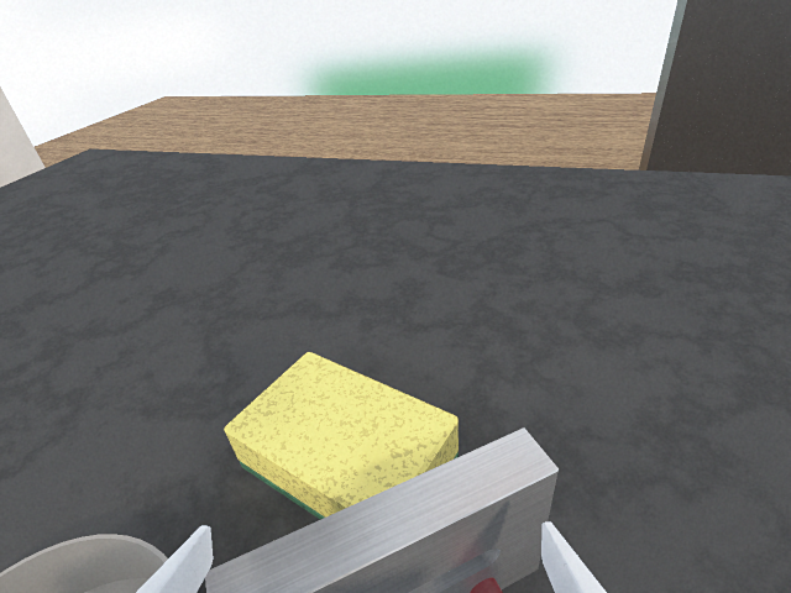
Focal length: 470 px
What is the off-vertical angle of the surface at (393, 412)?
90 degrees.
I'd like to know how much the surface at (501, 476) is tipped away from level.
0 degrees.
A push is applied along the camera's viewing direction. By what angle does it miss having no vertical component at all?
36 degrees.
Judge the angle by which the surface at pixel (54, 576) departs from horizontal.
89 degrees.
